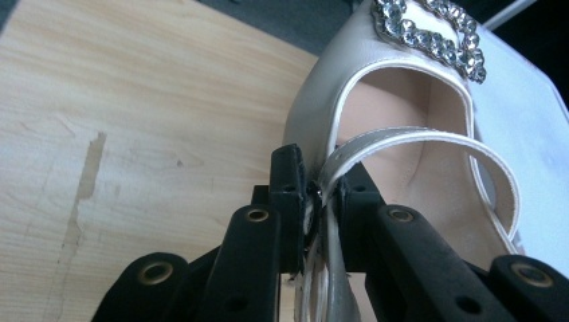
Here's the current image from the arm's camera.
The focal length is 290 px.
**what is distance of point (220,301) to the camera**
50 millimetres.

**what is distance of point (148,94) to the camera**
260 millimetres.

**what is distance of point (152,31) to the camera**
287 millimetres.

**what is distance of point (2,157) to the camera**
192 millimetres.

**what is distance of point (3,226) to the camera**
180 millimetres.

**what is distance of point (455,270) to the camera**
54 millimetres.

